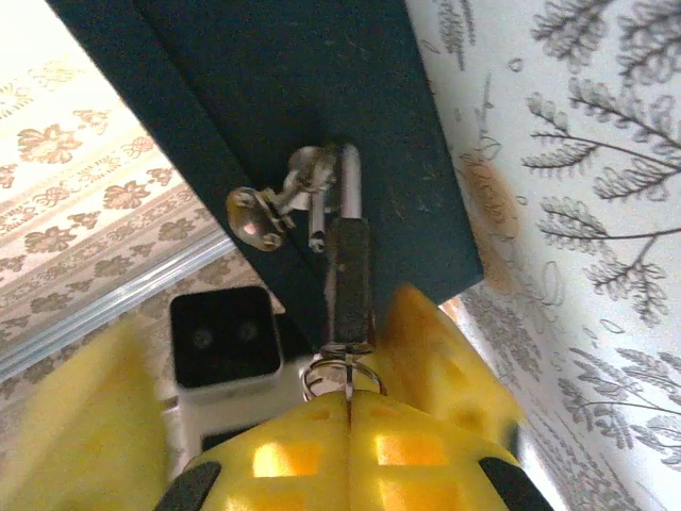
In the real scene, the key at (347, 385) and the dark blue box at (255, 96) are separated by 72 millimetres, point to point.
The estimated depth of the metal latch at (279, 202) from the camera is 113 millimetres.
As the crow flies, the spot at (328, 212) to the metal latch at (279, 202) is 14 millimetres.
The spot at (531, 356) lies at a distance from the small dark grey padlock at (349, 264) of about 118 millimetres.
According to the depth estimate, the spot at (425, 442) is 71 millimetres from the camera.
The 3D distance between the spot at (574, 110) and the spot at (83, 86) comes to 533 millimetres.
